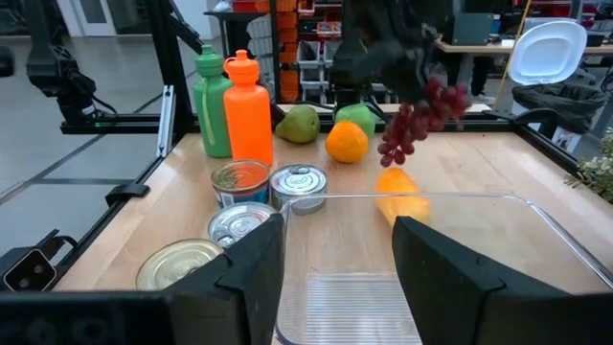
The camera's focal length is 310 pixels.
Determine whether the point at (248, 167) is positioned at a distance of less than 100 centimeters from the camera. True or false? True.
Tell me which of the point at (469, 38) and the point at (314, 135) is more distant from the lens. The point at (469, 38).
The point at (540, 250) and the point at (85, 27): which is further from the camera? The point at (85, 27).
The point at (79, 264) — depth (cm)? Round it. 36 centimeters.
